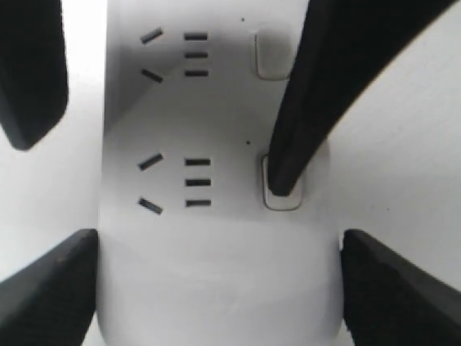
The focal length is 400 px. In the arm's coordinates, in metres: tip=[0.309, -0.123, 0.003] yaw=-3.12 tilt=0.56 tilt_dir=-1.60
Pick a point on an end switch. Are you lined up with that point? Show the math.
End switch: at (284, 199)
Spot straight below the gripper: (223, 274)
Gap right in the image ≈ 0.017 m
Gap up in the image ≈ 0.022 m
Image right, in the arm's axes = (cos(yaw), sin(yaw)) = (cos(-3.12), sin(-3.12)) = (-1.000, -0.022)
Image up, in the arm's axes = (-sin(yaw), cos(yaw)) = (0.022, -1.000)
Move = gap right × image right + gap up × image up = 0.017 × (-1.000, -0.022) + 0.022 × (0.022, -1.000) = (-0.017, -0.022) m
New position = tip + move = (0.309, -0.123) + (-0.017, -0.022) = (0.292, -0.145) m
Distance to move = √((-0.017)² + (-0.022)²) = 0.028 m
Lined up (within 0.02 m)? 0.028 ≥ 0.02, so no
